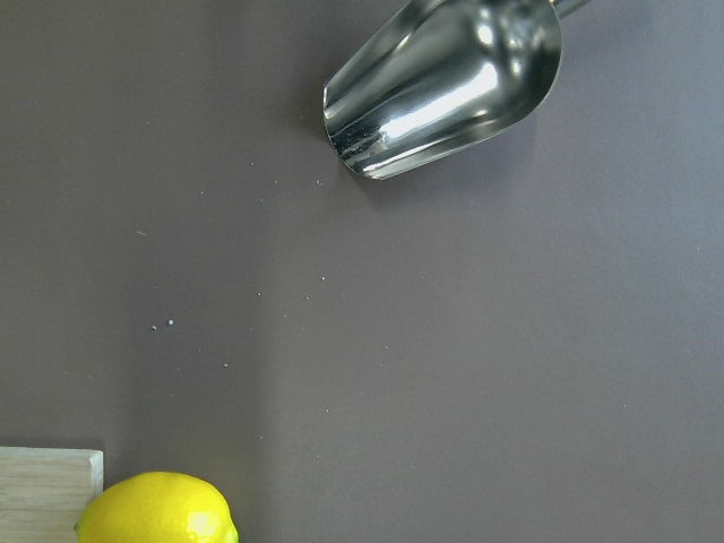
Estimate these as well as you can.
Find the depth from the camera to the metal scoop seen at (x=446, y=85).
31.7 centimetres.
